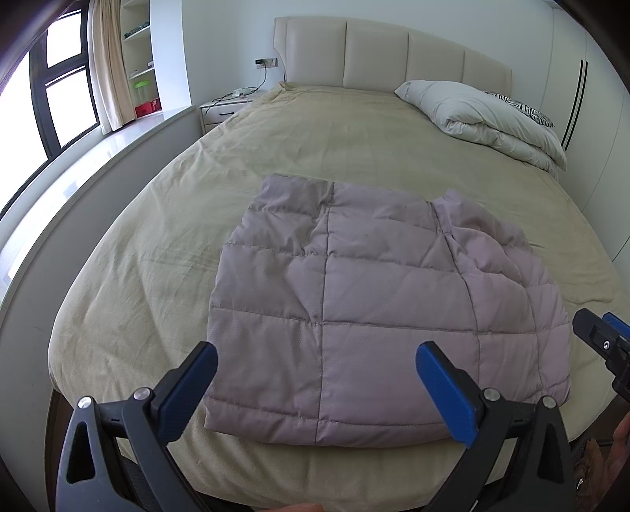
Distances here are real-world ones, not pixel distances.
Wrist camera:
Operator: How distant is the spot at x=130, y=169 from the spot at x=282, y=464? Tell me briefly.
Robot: Around 55.5 inches.
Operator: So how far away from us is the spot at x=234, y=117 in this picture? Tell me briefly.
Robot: 30.2 inches from the camera.
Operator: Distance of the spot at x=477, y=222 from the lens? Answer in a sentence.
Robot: It's about 10.4 inches away.
